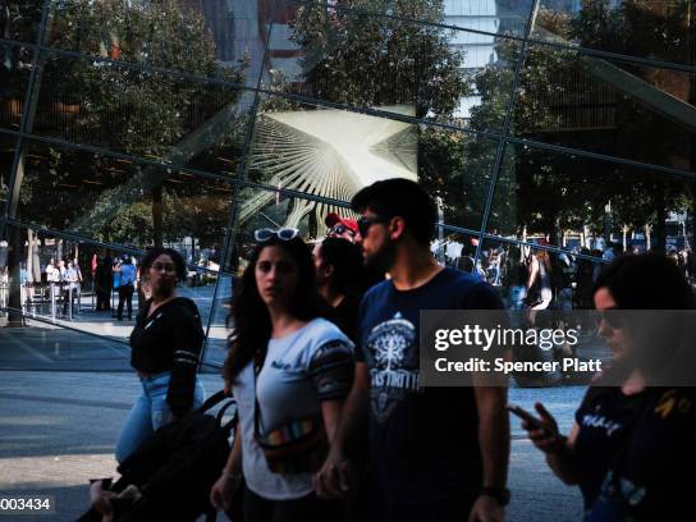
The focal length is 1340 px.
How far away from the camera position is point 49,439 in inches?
401

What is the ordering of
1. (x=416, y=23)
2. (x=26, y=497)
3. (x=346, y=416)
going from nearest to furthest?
(x=346, y=416)
(x=26, y=497)
(x=416, y=23)

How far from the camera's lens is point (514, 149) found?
12.9 meters

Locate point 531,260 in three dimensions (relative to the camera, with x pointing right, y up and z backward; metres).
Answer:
(1.75, 0.01, -12.76)

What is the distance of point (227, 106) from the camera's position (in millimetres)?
13947

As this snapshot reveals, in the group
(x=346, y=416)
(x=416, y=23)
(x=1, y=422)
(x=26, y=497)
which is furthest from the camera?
(x=416, y=23)

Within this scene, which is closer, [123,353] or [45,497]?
[45,497]

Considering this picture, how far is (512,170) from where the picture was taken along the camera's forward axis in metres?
12.9

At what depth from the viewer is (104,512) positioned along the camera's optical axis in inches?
203

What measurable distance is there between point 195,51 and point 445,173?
3.12 meters

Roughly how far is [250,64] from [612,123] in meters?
3.85

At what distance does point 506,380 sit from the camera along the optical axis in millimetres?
3978

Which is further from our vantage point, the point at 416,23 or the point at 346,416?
the point at 416,23

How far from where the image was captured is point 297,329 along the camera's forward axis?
4469 mm

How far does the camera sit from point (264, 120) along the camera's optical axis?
13813mm

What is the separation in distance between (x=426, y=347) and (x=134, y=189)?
10.7m

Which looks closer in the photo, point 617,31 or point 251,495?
point 251,495

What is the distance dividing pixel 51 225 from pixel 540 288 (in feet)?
17.9

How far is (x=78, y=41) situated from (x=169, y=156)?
1664 mm

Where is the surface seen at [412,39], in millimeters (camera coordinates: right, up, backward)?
(645, 2215, -13343)

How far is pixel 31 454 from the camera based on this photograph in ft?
31.1

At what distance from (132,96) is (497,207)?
418 centimetres

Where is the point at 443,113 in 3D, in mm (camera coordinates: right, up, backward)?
(942, 1460, -13210)
